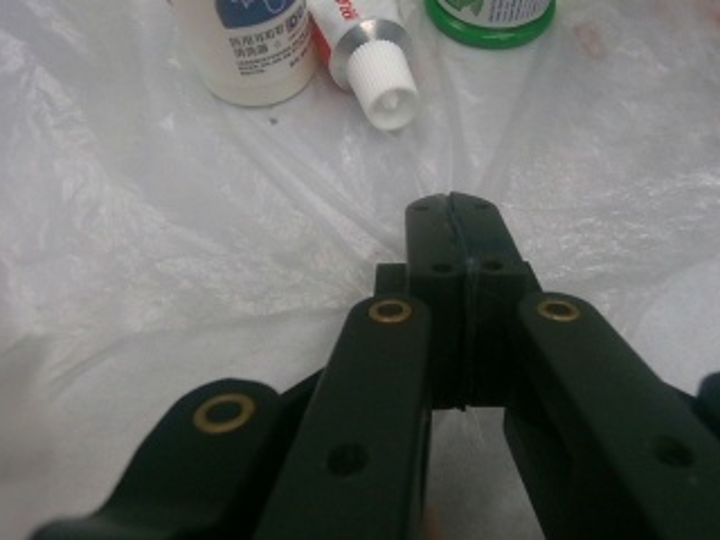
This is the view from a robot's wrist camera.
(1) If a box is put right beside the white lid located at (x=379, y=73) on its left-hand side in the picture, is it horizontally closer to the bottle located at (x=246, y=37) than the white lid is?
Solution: yes
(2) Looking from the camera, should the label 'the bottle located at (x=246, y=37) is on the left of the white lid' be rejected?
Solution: no
